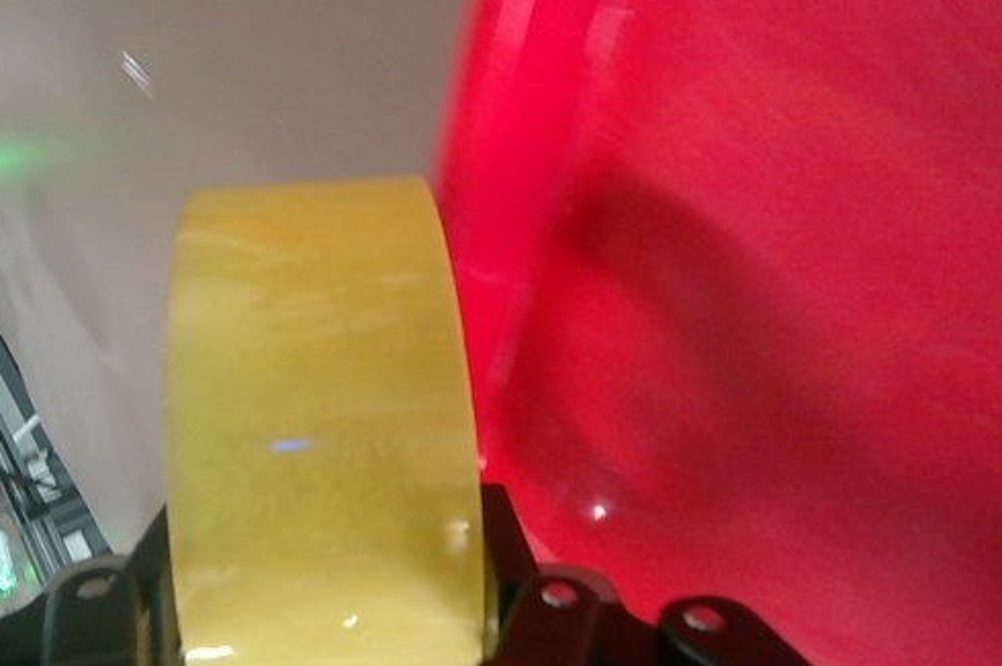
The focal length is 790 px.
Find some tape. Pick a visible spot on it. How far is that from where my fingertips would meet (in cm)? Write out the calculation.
Where the fingertips would meet: at (349, 521), depth: about 16.4 cm
Tape: at (326, 521), depth: about 11.8 cm
Ahead = object depth - fingertip depth = 11.8 - 16.4 = -4.6 cm
Right of the fingertips: about -0.1 cm
Down from the fingertips: about -1.7 cm
Straight-line distance = sqrt(ahead^2 + right^2 + down^2) = sqrt((-4.6)^2 + (-0.1)^2 + (-1.7)^2) = 4.9 cm
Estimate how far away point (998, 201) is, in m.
0.15
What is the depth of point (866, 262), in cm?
16.9
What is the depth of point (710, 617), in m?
0.10
